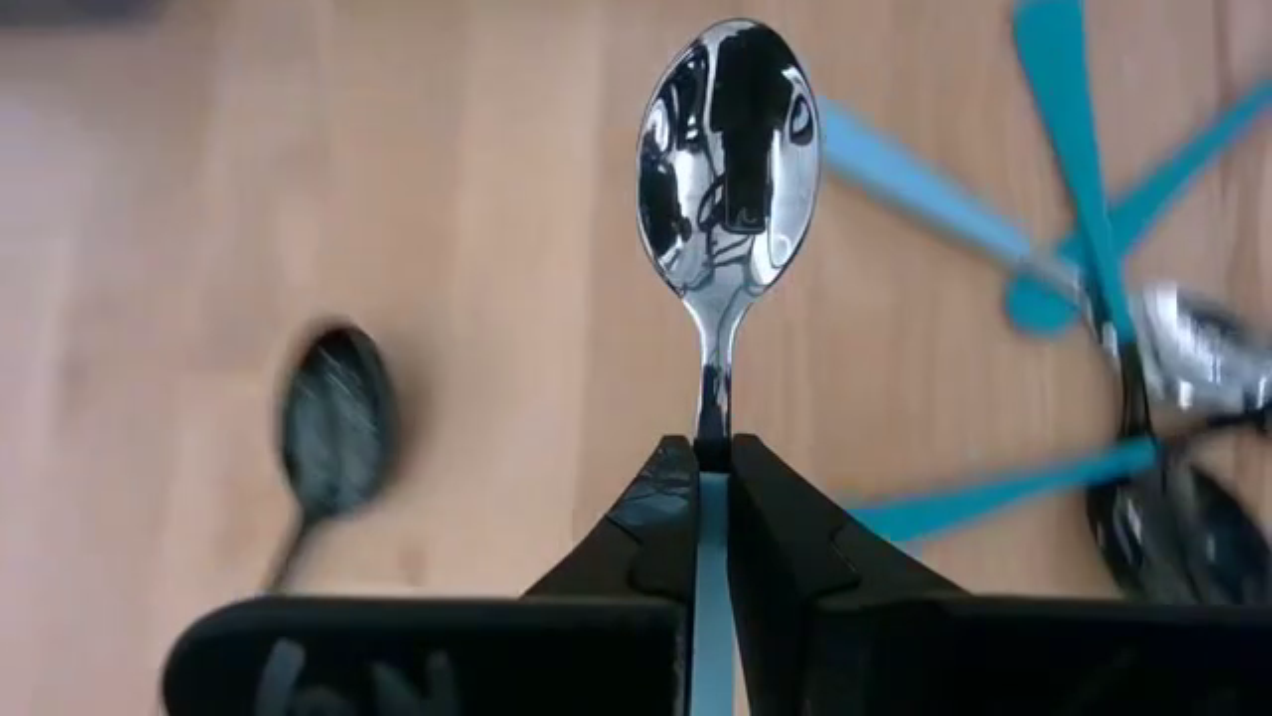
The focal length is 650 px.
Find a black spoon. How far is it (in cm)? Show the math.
Location: (338, 420)
Edges: (283, 456), (390, 464)
Apparent size = sqrt((390 - 283)**2 + (464 - 456)**2) = 107 px
Real size ~ 3.2 cm
Depth = focal length * real size / apparent size = 650 * 3.2 / 107 = 19.4 cm
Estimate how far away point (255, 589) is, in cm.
20.6
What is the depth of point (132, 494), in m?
0.214
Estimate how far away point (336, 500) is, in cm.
19.5
